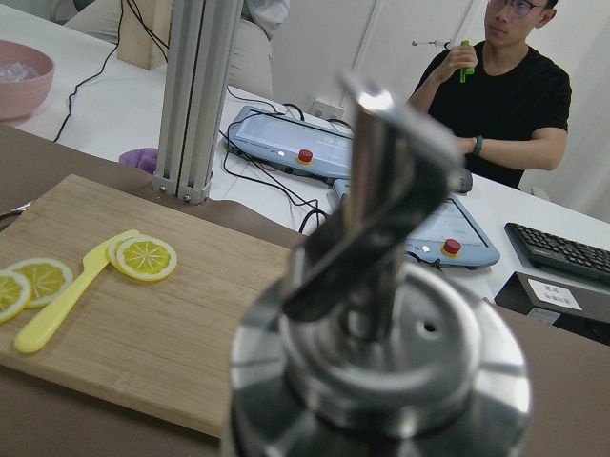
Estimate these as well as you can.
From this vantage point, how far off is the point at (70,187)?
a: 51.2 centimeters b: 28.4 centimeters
a: 51.2 centimeters
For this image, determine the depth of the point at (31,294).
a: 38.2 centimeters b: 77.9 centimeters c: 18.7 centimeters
a: 38.2 centimeters
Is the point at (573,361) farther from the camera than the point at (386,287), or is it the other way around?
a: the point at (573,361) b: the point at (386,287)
a: the point at (573,361)
